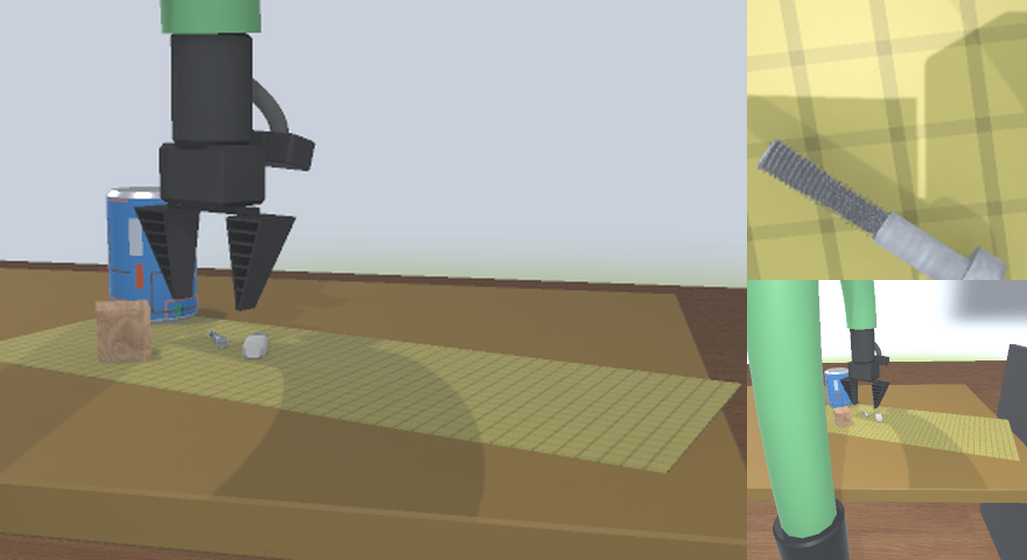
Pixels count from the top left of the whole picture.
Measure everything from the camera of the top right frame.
Q: Now find how far the bolt at x=894, y=234 is from pixel x=898, y=267.
A: 0.4 in
Q: Compute the norm of the vector from pixel x=840, y=244 to pixel x=956, y=180.
A: 0.8 in
Q: Measure pixel x=790, y=10 to pixel x=1018, y=140, straight line.
A: 1.4 in
Q: Quick one: depth of the bolt at x=894, y=234?
A: 5.3 in
Q: Estimate how far from the lens pixel x=840, y=244 is.
A: 5.6 in
Q: Tell me how far into the scene pixel x=956, y=180 sits, measured from the camera.
A: 5.4 in
